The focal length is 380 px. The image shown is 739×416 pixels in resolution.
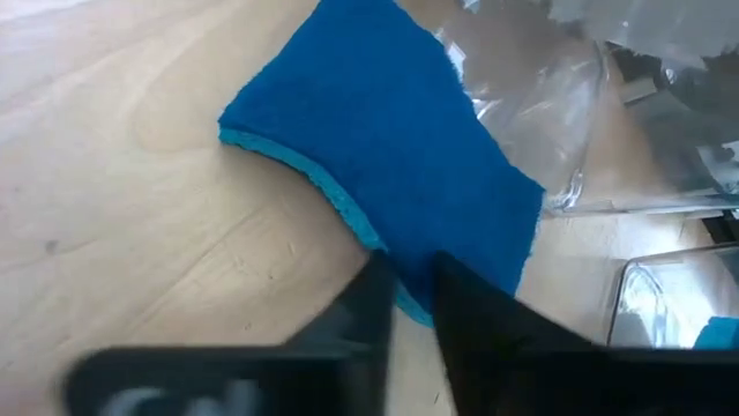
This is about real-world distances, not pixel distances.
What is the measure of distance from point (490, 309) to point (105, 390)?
2.27 inches

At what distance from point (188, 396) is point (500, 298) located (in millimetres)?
56

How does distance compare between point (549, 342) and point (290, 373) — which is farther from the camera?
point (549, 342)

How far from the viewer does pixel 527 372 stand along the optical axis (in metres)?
0.049

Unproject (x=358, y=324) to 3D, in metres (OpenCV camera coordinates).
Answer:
(-0.002, 0.020, 0.063)

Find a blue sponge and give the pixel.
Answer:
(381, 150)

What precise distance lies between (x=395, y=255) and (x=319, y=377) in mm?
76

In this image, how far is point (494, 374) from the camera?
0.191 feet

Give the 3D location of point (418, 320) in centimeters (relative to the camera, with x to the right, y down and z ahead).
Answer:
(1.5, 3.5, 11.3)

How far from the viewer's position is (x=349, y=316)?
65 millimetres

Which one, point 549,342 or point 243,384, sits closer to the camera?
point 243,384

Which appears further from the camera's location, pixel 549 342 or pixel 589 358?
pixel 549 342

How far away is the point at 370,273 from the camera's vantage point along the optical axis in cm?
8.4

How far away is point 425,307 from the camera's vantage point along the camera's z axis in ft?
0.368

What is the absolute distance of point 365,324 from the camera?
0.207 ft

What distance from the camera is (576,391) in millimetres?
39

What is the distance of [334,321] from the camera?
0.063 m
